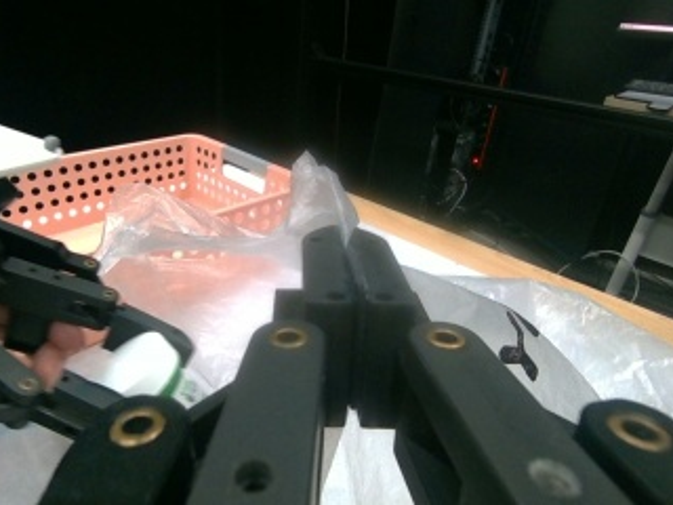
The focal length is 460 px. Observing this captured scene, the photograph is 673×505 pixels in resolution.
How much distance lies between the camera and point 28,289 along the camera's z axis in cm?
19.0

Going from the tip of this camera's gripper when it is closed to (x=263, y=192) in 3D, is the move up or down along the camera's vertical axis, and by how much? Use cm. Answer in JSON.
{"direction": "up", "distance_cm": 6.9}

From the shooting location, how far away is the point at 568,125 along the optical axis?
67.85 inches

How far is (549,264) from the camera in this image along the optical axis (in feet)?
5.936

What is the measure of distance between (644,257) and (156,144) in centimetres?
159.7

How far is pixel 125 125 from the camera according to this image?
3.776 ft

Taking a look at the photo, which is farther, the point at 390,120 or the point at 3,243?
the point at 390,120

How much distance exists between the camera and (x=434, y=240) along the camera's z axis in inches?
21.94

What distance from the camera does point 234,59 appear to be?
148.8 centimetres

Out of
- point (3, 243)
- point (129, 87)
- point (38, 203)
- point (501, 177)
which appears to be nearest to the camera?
point (3, 243)

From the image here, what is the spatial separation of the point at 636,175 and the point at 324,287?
1.779 metres

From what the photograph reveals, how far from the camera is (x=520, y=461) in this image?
0.162 feet

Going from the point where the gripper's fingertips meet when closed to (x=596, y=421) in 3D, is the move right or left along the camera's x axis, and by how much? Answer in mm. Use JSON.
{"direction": "right", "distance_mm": 31}

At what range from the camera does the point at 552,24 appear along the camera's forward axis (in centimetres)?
175.0

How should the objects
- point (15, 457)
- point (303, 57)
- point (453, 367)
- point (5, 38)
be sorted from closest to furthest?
point (453, 367) → point (15, 457) → point (5, 38) → point (303, 57)

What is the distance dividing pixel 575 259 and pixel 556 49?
0.791 m

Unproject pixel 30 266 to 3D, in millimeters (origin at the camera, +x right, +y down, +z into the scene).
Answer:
(-136, 6, 193)

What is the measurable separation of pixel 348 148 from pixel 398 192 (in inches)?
10.54

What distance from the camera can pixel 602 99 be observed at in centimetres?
169.9

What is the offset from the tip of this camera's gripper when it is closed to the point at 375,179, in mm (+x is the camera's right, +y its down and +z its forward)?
(129, -256, 1474)

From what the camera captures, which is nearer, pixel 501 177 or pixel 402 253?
pixel 402 253

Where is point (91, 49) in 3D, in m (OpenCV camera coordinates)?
(-0.564, -0.468, 1.008)

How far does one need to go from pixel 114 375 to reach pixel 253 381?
0.142m

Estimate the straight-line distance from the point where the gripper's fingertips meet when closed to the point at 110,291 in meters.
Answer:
0.143

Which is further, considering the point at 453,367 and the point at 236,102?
the point at 236,102

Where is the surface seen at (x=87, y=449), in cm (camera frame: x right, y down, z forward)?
(-2.9, 2.3, 5.1)

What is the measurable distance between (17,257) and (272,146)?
4.915 feet
